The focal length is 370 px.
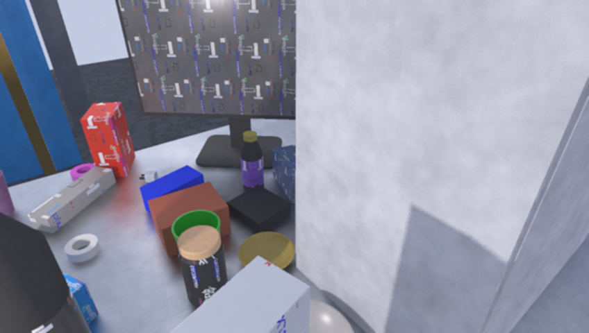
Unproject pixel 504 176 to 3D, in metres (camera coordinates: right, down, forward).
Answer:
(0.179, 0.009, 0.317)

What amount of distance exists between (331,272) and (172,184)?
406 mm

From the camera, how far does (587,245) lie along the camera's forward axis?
730 millimetres

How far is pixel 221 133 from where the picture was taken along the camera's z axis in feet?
3.723

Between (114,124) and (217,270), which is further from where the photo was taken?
(114,124)

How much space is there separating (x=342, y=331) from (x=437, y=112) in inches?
14.24

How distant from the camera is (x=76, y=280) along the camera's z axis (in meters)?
0.565

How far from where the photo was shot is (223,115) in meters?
0.978

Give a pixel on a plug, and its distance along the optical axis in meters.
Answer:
(149, 176), 0.899 meters

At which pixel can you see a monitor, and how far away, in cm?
(214, 66), 90.8 cm

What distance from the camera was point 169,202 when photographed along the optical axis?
732 mm

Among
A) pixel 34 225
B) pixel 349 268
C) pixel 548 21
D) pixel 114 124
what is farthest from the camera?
pixel 114 124

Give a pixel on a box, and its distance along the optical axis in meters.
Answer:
[109,137], 0.876 meters

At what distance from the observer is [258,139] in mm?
1084

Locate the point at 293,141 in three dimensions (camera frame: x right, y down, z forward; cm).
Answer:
(-0.3, -7.5, 109.4)

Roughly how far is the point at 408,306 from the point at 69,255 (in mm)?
599

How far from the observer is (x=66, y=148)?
8.074 feet

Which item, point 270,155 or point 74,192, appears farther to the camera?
point 270,155

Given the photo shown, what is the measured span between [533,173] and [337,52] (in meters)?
0.231

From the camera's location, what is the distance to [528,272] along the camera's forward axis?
43.5cm
